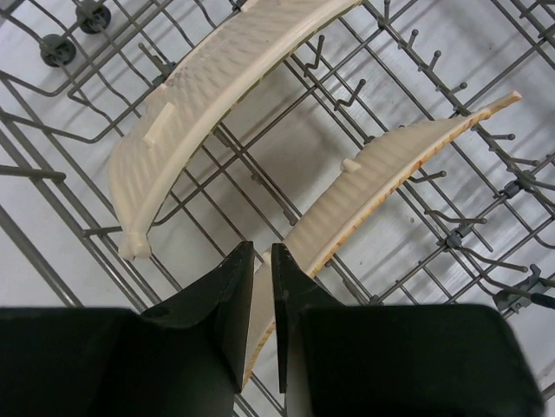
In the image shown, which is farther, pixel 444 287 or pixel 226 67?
pixel 444 287

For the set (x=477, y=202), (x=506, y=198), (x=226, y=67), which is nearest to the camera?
(x=226, y=67)

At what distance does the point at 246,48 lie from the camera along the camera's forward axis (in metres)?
0.17

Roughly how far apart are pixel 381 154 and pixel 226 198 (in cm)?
19.8

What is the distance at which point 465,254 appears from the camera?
1.115 ft

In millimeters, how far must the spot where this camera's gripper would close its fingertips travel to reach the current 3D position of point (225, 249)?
225

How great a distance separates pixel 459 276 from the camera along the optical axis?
1.153ft

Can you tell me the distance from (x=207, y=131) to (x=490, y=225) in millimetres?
322

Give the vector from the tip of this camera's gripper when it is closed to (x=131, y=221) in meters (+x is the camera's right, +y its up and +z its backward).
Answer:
(-0.067, 0.012, -0.017)

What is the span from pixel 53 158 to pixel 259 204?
238 mm

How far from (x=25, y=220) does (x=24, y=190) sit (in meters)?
0.03

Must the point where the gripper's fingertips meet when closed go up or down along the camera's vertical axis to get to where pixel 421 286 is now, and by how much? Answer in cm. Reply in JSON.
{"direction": "down", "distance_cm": 6.0}

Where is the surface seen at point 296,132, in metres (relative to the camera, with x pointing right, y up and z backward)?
(0.018, 0.086, -0.361)

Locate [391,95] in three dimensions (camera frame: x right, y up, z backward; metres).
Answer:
(0.118, 0.123, -0.356)

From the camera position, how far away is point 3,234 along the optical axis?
37.9 centimetres

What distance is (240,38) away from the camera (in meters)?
0.19

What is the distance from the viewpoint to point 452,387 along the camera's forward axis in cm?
3.0

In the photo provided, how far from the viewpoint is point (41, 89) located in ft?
1.23

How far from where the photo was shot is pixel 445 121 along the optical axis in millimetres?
216

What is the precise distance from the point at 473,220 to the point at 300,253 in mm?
194

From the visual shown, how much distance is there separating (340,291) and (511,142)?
237mm

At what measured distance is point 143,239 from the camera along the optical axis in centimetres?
16.4

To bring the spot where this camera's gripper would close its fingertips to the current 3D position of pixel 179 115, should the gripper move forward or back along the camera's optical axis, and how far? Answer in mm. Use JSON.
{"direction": "forward", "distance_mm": 29}

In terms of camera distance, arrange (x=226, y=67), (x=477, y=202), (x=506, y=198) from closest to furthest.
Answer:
(x=226, y=67) → (x=506, y=198) → (x=477, y=202)

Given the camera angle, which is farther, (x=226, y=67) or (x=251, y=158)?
(x=251, y=158)

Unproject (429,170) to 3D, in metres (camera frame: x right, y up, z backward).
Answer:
(0.157, 0.045, -0.353)
